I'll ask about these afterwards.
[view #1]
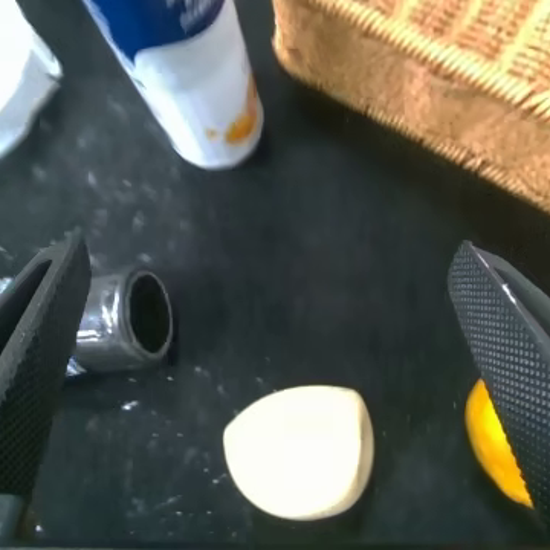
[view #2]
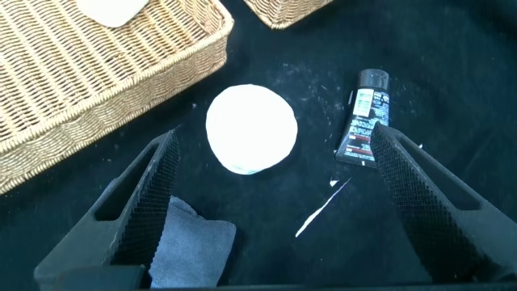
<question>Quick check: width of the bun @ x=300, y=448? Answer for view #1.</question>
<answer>I'd say 2.4 inches.</answer>
